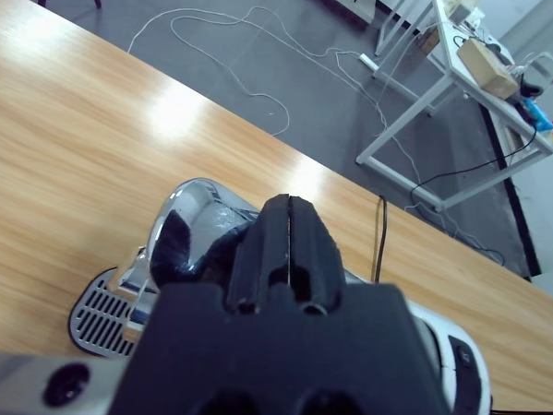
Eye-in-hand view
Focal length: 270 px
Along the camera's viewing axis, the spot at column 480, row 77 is 128.1cm out.
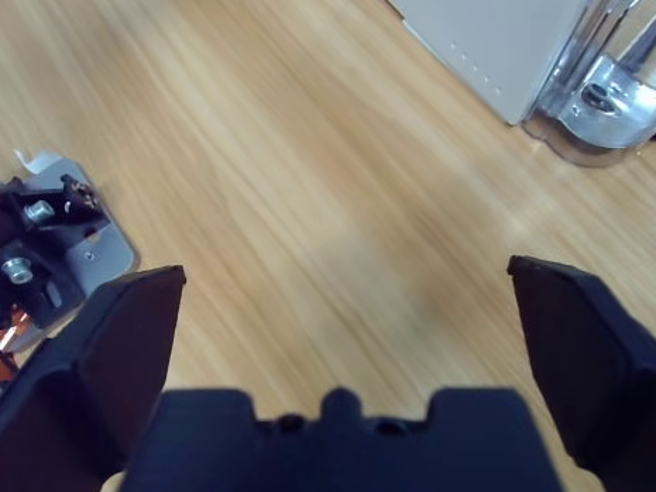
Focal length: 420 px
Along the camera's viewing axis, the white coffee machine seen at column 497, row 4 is 25.5cm out.
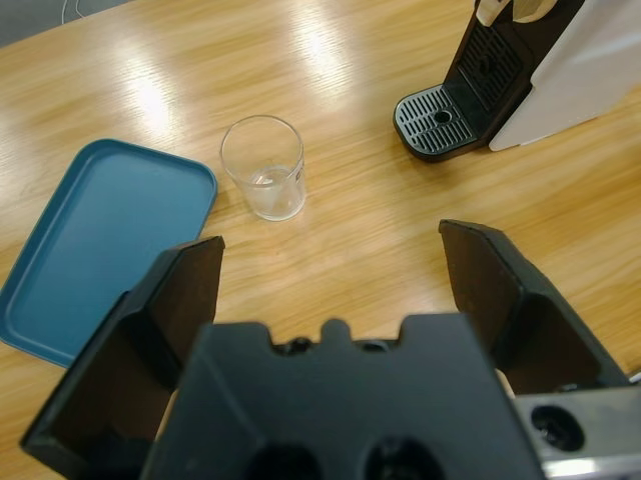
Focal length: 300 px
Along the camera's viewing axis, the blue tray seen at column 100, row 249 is 31.8cm out.
